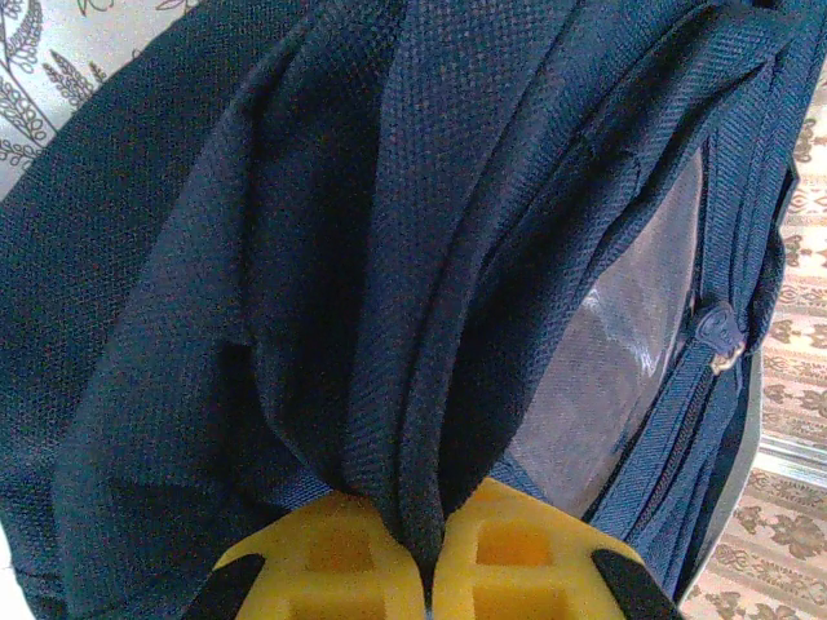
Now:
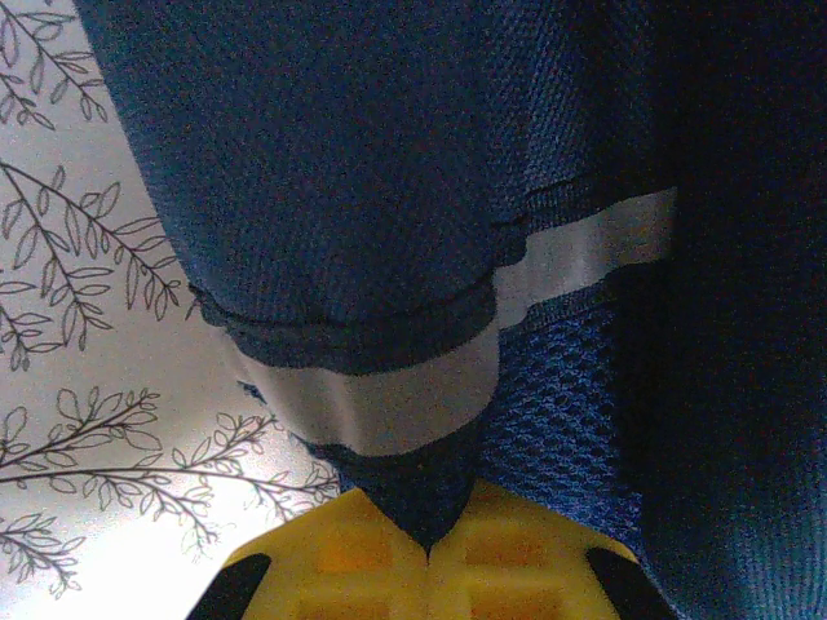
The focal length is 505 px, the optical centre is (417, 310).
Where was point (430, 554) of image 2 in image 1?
on the gripper
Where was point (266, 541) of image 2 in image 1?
on the gripper
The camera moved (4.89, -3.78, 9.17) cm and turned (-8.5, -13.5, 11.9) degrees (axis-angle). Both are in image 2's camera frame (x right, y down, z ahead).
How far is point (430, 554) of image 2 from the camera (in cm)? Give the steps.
Match in image 1: it moves with the camera, so can't triangulate
Depth ≈ 6.5 cm
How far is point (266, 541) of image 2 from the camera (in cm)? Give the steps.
Match in image 1: it moves with the camera, so can't triangulate
Depth ≈ 6.7 cm
